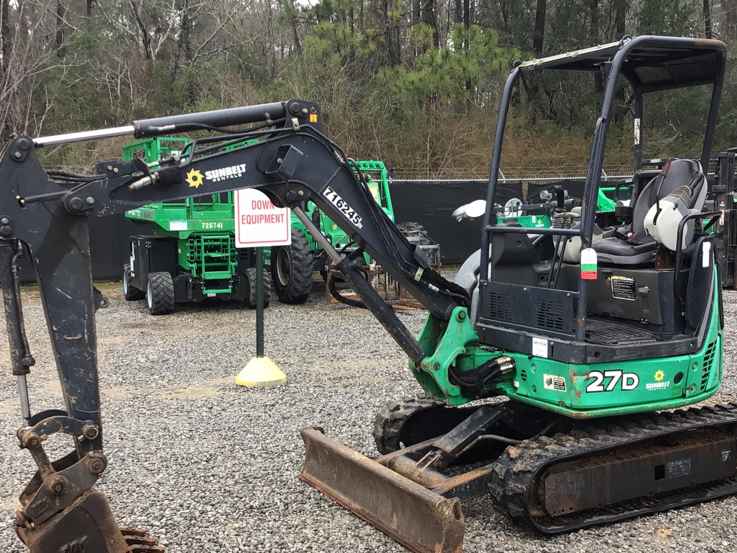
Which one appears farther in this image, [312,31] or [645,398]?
[312,31]

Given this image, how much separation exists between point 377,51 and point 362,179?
1926 cm

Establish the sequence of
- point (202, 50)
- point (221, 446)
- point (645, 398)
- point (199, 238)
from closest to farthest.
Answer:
point (645, 398) < point (221, 446) < point (199, 238) < point (202, 50)

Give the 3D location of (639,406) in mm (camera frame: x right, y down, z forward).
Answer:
(1567, 749, 4630)

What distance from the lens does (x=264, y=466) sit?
5.52 m

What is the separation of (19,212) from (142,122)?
79cm

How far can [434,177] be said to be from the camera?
22877mm

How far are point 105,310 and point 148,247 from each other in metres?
1.54

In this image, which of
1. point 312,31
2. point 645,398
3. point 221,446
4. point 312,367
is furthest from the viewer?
point 312,31

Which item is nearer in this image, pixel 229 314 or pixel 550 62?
pixel 550 62

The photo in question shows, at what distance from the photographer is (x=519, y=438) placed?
5.23m

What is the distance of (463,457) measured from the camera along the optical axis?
214 inches

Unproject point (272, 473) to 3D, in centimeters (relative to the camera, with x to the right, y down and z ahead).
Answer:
(-65, 133, 540)

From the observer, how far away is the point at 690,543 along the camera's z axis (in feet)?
14.1

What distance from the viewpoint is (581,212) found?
4856 mm

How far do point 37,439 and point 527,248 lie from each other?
2931mm

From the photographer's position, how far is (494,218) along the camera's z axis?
521 cm

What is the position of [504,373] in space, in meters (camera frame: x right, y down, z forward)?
(0.81, 0.58, 4.78)

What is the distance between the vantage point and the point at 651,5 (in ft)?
88.4

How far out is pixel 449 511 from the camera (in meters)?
3.99

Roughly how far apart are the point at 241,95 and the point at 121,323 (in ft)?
44.9

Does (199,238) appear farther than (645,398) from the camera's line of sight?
Yes

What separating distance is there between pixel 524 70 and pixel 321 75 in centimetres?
1823
